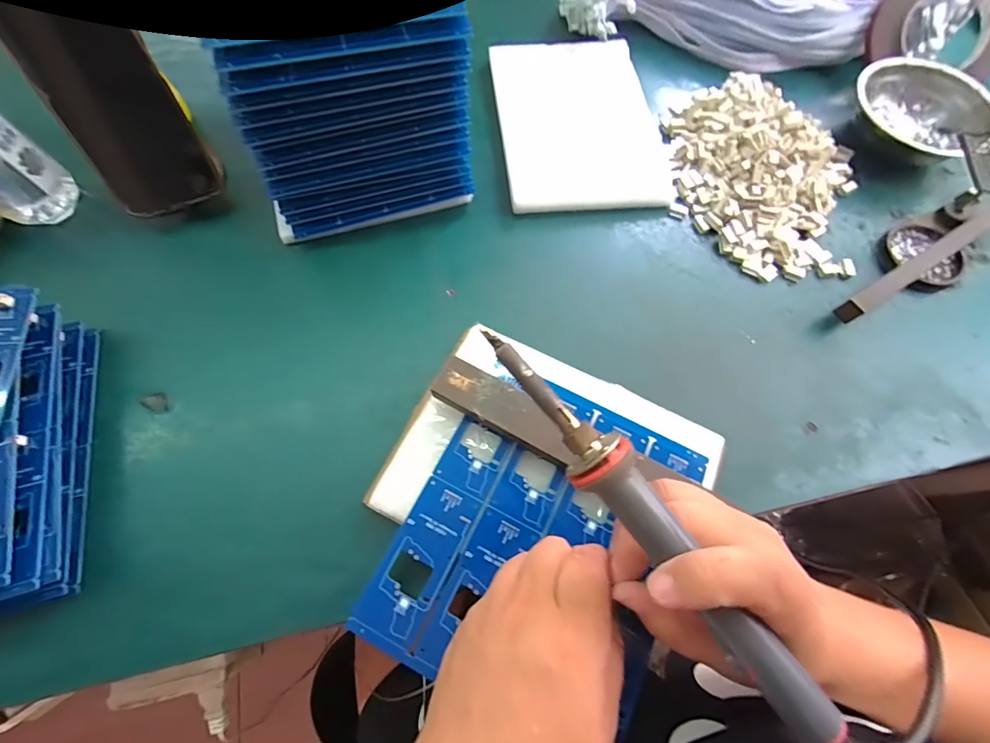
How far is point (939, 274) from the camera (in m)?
0.361
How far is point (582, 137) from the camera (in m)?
0.411
